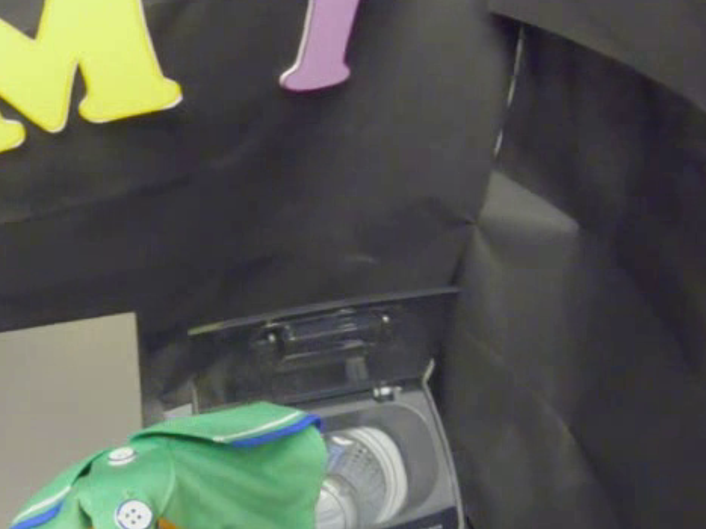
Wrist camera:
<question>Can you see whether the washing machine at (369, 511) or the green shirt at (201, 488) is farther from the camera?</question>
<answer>the washing machine</answer>
